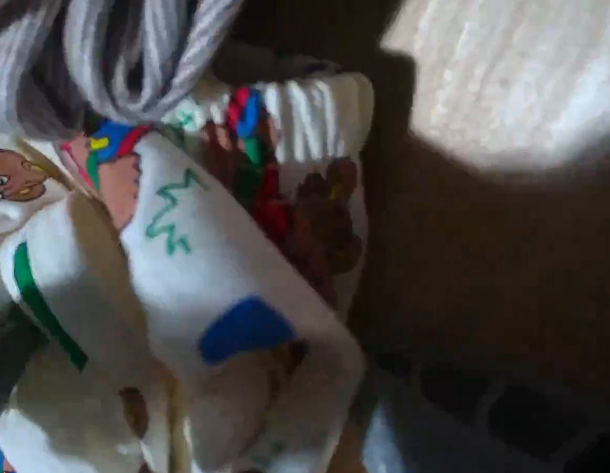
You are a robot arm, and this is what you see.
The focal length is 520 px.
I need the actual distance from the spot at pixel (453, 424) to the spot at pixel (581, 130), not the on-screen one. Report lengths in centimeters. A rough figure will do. 4
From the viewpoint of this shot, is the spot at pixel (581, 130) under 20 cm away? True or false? true
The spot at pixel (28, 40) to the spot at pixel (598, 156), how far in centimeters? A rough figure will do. 8
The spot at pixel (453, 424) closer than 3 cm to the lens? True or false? false
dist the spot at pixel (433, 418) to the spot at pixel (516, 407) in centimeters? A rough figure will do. 1
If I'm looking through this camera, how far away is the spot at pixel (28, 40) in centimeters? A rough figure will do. 6
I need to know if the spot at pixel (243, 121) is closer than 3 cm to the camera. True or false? false
